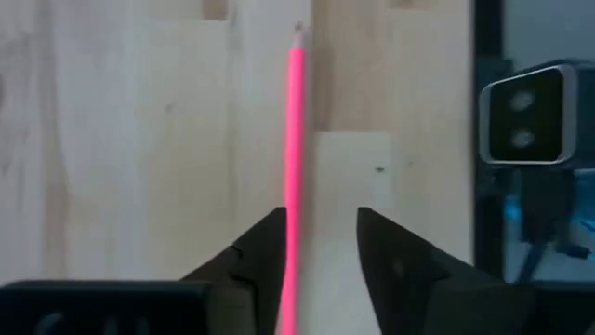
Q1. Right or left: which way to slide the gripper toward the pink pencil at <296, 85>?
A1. left

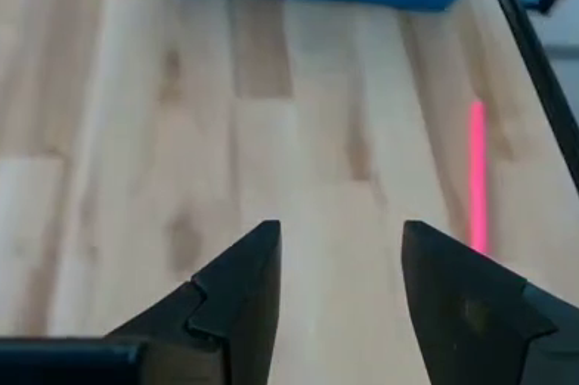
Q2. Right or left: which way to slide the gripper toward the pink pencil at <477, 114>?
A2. right

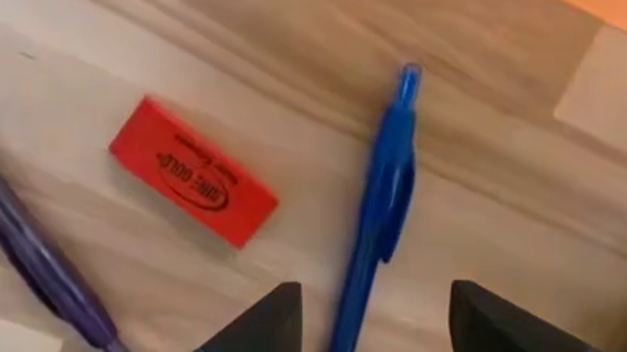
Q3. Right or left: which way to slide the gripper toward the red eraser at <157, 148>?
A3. left

